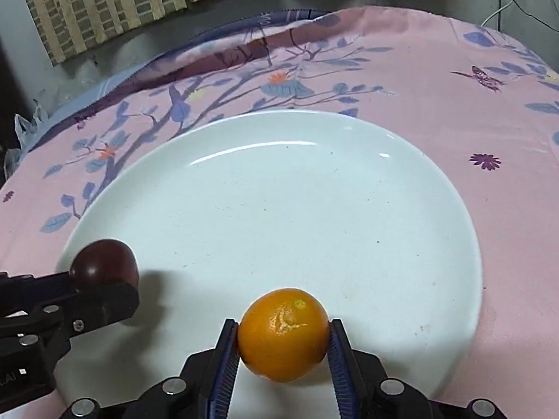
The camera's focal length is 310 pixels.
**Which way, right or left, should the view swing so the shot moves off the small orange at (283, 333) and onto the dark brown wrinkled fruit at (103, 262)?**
Left

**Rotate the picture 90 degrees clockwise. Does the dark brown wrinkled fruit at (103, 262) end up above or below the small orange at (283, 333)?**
Above

